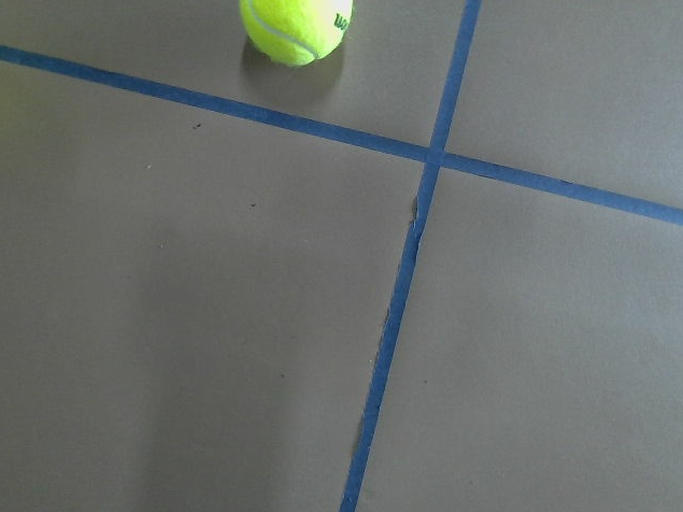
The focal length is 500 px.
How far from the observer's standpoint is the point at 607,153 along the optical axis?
0.331m

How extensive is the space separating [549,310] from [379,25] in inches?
8.73

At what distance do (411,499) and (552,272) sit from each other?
177 millimetres

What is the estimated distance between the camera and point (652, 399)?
12.90 inches

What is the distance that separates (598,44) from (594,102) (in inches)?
1.55

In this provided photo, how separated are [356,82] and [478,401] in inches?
8.96

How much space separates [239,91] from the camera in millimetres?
334

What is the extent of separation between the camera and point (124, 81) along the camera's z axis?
33.5 centimetres

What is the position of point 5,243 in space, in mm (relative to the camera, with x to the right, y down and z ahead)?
(-227, -8, 335)

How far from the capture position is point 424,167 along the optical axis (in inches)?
13.06

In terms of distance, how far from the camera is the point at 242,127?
13.15 inches

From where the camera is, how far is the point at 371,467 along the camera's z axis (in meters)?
0.329

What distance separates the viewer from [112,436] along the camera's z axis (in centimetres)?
33.2

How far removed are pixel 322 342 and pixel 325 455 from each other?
0.245 feet

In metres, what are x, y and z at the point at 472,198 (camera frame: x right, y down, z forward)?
(0.088, -0.038, 0.332)

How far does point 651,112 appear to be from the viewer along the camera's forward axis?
1.086ft

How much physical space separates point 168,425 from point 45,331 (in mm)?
104

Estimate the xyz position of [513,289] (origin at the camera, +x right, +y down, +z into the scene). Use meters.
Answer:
(0.114, 0.023, 0.330)
